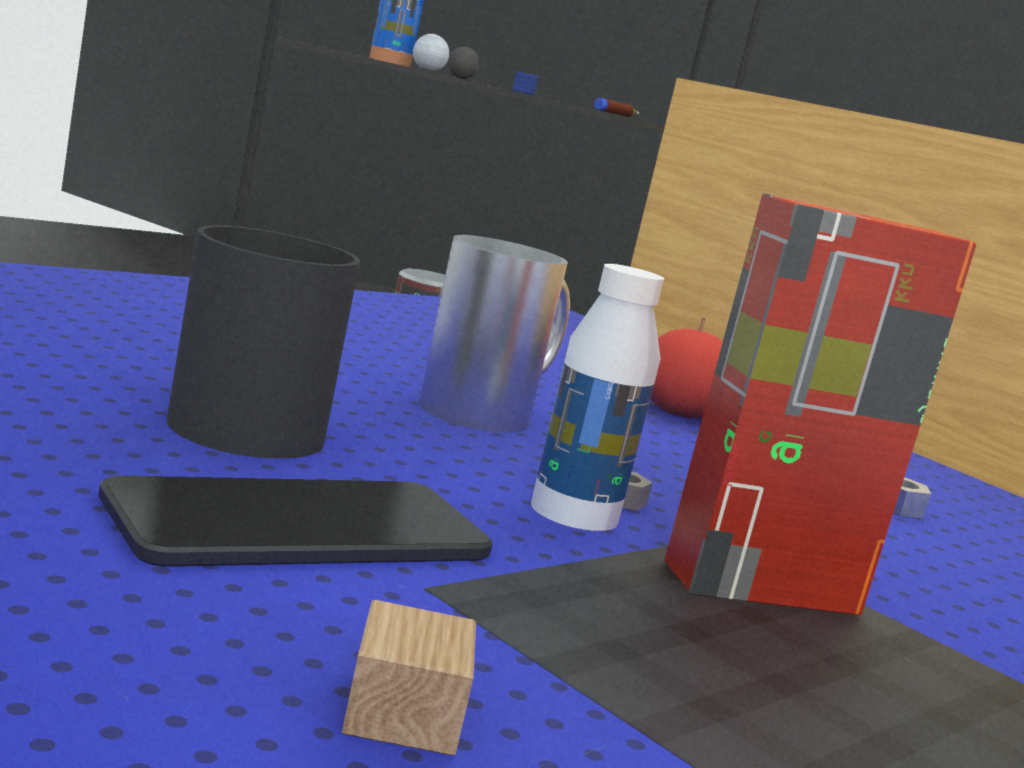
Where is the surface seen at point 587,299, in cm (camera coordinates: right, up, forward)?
(25.1, 28.1, 414.4)

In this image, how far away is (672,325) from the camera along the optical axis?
50.53 inches

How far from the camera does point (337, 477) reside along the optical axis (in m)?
0.612

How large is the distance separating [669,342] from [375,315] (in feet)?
0.851

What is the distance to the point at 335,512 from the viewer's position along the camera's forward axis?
54.2cm

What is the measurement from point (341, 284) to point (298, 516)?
0.136m

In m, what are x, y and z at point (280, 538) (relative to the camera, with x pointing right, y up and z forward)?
(-0.093, -0.062, 0.501)

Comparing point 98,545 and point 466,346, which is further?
point 466,346

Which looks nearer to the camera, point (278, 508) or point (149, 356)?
point (278, 508)

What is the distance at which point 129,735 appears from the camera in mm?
358

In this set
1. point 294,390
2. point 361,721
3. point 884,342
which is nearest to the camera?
point 361,721

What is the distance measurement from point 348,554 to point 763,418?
0.189m

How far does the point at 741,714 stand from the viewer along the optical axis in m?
0.458

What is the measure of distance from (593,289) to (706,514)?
3.593 m

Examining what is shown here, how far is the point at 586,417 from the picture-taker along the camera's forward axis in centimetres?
60.6

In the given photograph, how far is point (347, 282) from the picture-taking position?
0.618m

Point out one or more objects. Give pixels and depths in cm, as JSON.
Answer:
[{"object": "bottle", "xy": [601, 404], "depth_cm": 60.4}, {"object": "mug", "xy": [261, 342], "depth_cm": 59.9}]

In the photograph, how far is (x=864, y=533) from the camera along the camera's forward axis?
574mm
